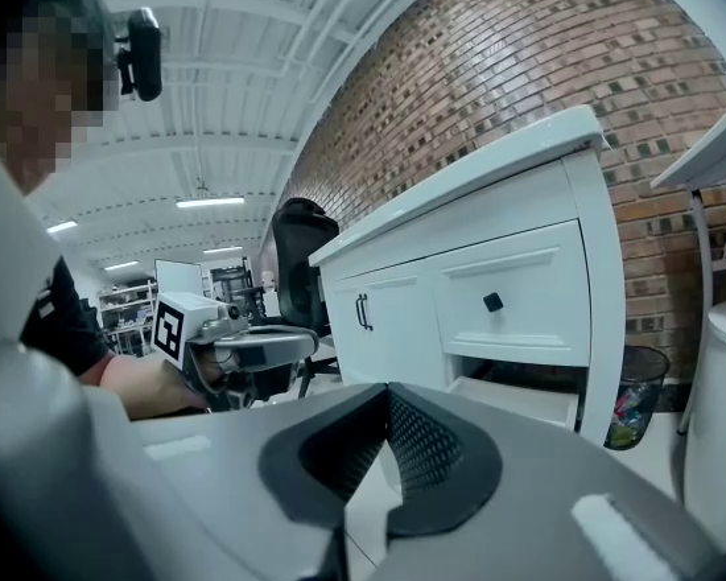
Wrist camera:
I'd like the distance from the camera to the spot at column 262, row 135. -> It's roughly 90.1 in from the lens.
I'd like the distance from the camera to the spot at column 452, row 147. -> It's roughly 27.3 in from the lens.
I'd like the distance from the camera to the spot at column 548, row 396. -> It's roughly 10.1 in from the lens.
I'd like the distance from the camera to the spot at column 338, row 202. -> It's roughly 63.6 in from the lens.
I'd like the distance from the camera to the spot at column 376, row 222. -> It's roughly 19.1 in from the lens.
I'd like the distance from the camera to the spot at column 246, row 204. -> It's roughly 154.7 in from the lens.
